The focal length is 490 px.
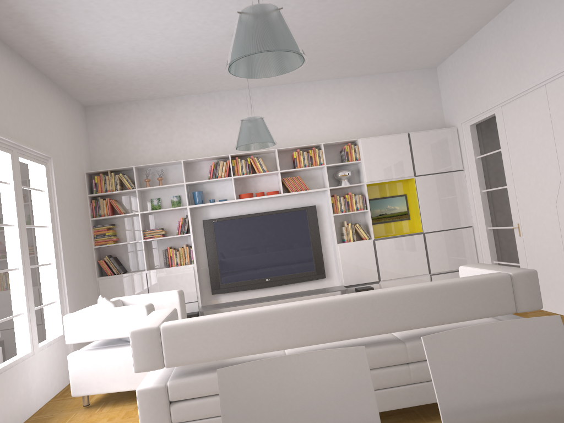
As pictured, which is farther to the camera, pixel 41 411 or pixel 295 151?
pixel 295 151

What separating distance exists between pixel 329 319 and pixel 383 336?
0.49m

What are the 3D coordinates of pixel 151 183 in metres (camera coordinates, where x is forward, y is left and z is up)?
(7.07, 1.89, 0.25)

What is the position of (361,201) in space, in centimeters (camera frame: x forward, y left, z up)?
(704, -114, 0)

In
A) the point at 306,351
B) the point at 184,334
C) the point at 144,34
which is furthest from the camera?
the point at 144,34

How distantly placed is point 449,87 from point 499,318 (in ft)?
15.3

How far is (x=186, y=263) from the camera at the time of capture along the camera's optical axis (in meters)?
6.83

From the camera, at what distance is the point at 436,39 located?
6.34 metres

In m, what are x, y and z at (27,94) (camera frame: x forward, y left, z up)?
(5.15, 2.68, 1.13)

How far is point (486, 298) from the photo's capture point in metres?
3.12

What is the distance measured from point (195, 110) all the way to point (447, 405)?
6368mm

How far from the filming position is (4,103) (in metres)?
4.57

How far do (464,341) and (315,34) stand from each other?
4.70 metres

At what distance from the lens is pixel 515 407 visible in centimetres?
153

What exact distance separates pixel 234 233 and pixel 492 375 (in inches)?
222

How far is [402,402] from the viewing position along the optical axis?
3045 millimetres

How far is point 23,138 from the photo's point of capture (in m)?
4.89

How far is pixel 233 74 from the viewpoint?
2831 mm

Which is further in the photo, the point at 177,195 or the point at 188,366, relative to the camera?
the point at 177,195

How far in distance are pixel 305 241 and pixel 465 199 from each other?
2.41m

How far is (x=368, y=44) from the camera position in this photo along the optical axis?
6.20 m

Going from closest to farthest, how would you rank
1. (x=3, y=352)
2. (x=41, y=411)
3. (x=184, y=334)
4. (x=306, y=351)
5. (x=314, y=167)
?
(x=184, y=334), (x=306, y=351), (x=3, y=352), (x=41, y=411), (x=314, y=167)

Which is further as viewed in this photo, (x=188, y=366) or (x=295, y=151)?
(x=295, y=151)
